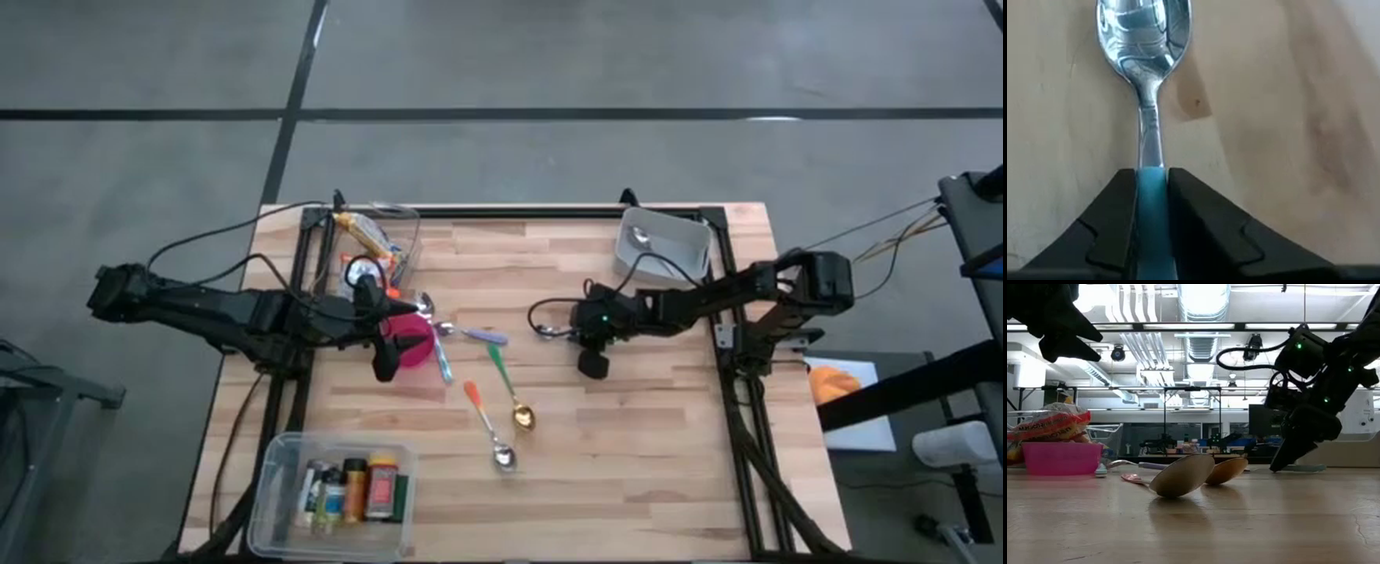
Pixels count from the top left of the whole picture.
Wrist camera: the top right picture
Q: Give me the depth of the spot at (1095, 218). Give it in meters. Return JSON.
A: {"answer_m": 0.074}
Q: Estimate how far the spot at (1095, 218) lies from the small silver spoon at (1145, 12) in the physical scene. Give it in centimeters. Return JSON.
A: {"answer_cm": 7.0}
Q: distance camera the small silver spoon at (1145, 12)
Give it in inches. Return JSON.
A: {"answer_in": 4.7}
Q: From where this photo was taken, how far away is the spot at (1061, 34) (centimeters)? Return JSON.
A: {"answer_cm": 12.4}
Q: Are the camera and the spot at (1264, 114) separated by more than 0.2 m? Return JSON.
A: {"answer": false}
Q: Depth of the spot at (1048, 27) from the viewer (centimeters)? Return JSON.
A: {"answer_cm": 12.4}
